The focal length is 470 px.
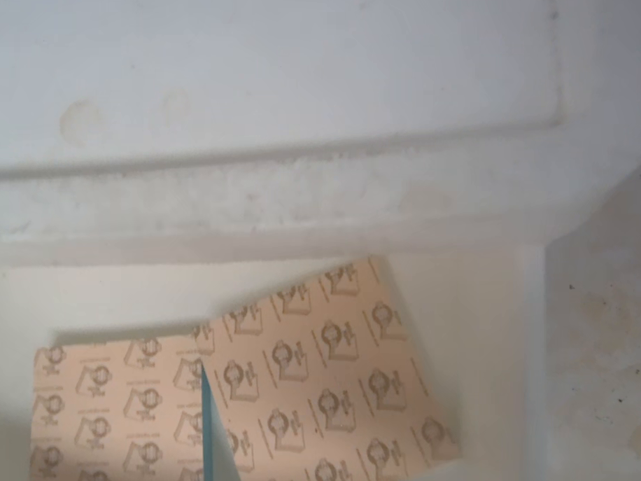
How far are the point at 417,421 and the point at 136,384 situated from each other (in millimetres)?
112

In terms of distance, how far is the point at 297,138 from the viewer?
12.6cm

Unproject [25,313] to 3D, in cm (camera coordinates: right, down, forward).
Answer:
(-13.3, 3.0, 19.2)

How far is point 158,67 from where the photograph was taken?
136mm

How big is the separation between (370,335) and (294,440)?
4.8 centimetres

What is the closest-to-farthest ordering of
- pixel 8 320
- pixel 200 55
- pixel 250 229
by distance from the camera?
pixel 250 229 < pixel 200 55 < pixel 8 320

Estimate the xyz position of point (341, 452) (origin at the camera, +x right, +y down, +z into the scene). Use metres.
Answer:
(0.007, 0.076, 0.173)

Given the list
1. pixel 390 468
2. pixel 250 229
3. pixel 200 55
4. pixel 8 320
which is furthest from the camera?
pixel 8 320

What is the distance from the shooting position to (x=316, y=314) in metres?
0.189

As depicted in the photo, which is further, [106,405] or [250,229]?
[106,405]

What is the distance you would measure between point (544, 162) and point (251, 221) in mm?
63

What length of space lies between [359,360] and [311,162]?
0.309 feet

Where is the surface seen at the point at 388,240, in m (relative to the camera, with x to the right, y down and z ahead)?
(0.015, 0.001, 0.117)

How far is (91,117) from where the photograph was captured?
0.133m

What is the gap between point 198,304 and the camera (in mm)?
193

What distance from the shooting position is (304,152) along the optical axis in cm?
12.4

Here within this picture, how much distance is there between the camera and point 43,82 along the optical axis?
0.138 meters

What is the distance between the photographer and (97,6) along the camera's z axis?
0.144 meters

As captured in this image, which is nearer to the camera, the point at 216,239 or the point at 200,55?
the point at 216,239

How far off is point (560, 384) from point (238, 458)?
24.5 cm

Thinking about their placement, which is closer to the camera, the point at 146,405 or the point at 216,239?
the point at 216,239

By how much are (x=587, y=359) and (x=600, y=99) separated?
0.863ft

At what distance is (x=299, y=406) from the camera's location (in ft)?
0.587
